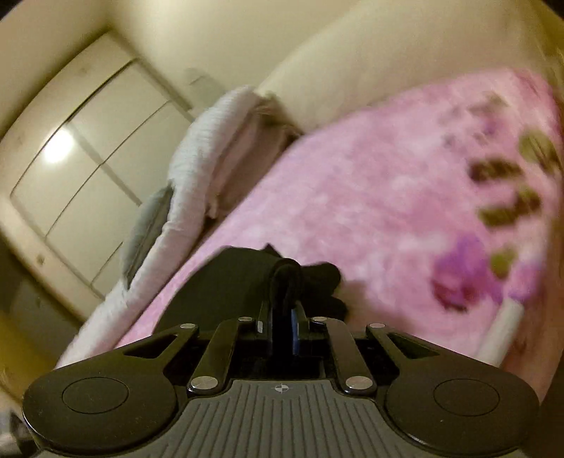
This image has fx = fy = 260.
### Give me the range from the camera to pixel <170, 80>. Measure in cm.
176.2

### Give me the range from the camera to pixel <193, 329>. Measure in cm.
8.2

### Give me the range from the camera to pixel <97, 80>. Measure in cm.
157.3

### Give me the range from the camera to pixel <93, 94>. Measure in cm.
159.3

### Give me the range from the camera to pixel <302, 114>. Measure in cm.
82.2

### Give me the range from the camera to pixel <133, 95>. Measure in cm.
174.2

